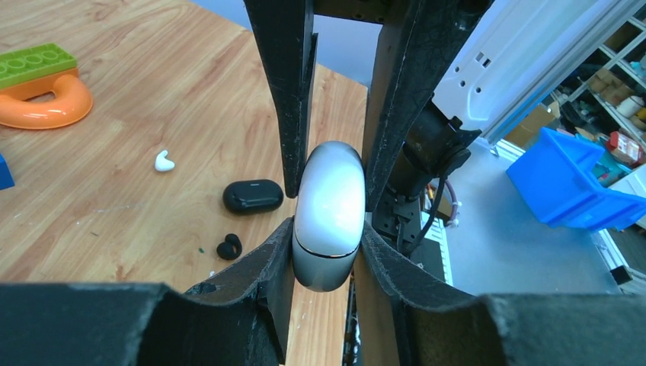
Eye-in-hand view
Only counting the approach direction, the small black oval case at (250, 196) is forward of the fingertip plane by 5.0 in.
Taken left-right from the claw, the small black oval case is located 3.2 in left.
